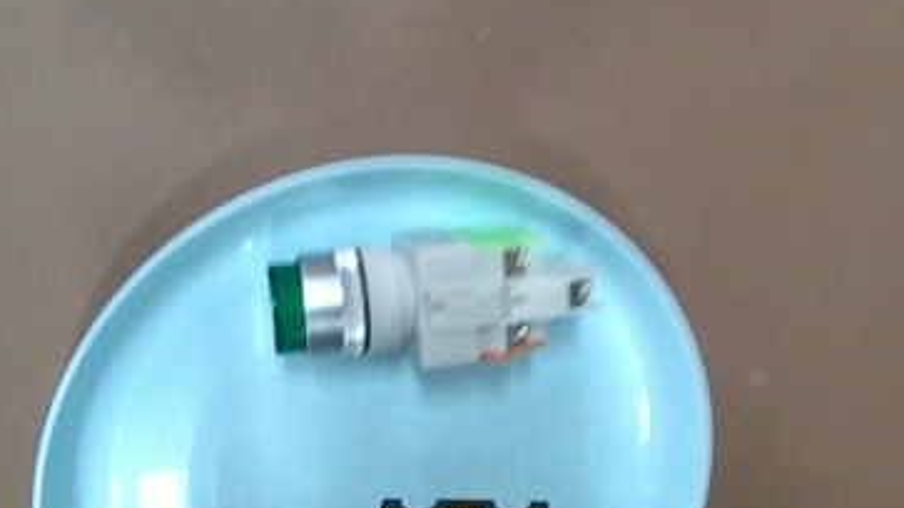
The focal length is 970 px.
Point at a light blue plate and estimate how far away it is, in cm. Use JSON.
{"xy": [215, 476], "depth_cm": 25.8}
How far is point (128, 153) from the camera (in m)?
0.239
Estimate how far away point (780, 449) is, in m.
0.318
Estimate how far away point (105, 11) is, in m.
0.231
